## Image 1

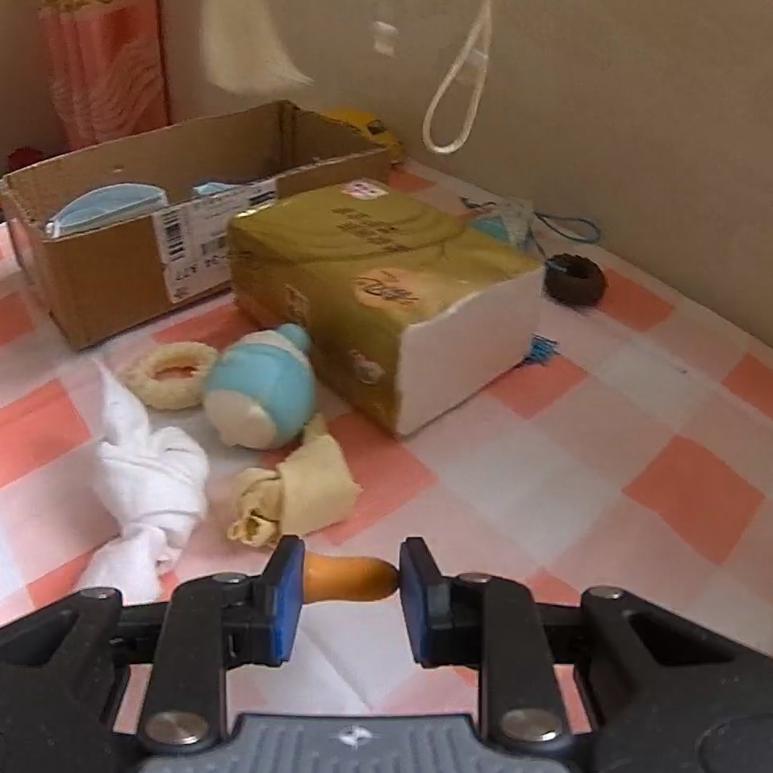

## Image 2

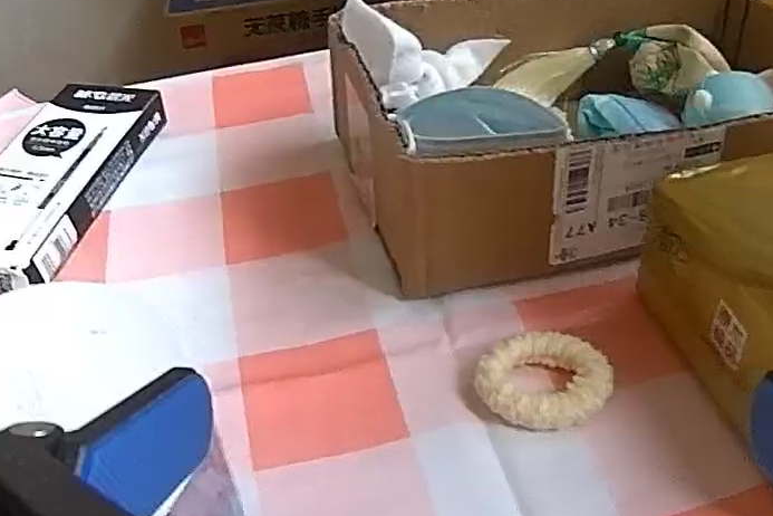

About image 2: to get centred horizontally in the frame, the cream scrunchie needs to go left.
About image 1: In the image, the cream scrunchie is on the left.
